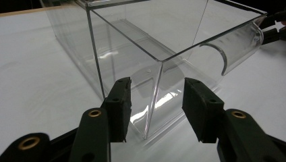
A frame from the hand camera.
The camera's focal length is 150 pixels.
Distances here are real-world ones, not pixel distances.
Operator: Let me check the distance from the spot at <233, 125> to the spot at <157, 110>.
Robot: 120 millimetres
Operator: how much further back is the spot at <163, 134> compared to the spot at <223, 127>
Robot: 87 millimetres
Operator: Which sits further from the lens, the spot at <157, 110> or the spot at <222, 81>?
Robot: The spot at <222, 81>
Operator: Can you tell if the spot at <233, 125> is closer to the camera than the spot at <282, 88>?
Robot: Yes
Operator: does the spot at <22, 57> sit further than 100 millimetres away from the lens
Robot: Yes
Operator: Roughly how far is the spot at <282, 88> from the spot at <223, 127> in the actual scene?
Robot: 234 millimetres
